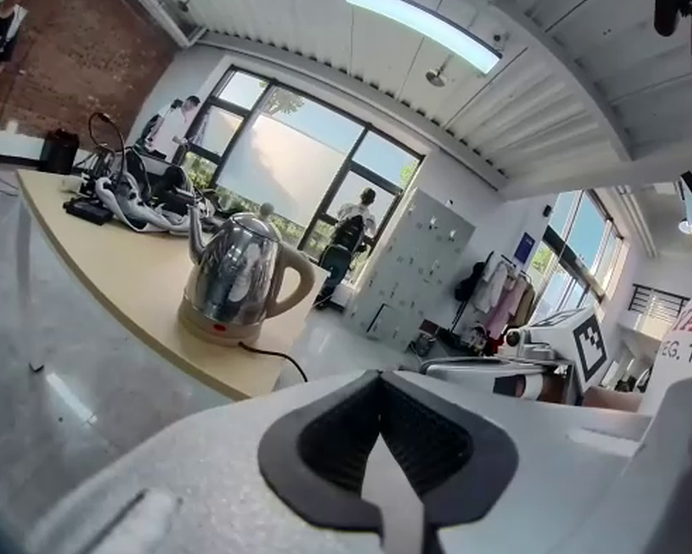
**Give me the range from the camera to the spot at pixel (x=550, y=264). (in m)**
3.09 m

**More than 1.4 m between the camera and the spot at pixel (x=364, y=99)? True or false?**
true

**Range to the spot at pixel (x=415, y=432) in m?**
0.07 m

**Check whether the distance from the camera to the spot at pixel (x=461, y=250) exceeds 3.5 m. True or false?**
false

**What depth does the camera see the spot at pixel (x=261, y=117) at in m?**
2.70 m

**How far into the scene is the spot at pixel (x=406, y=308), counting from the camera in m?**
2.48 m

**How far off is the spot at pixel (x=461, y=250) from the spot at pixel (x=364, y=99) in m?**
2.38 m

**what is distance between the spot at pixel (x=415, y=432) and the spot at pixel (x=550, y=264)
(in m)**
5.02 m

